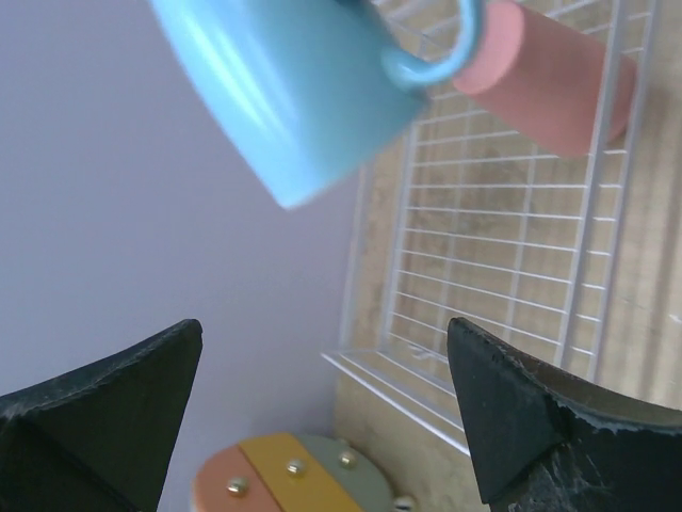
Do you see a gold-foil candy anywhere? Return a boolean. false
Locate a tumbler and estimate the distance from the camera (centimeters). (549,75), 26.7 centimeters
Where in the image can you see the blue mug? (288,85)
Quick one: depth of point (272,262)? approximately 63.1 centimeters
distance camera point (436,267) approximately 53.1 centimeters
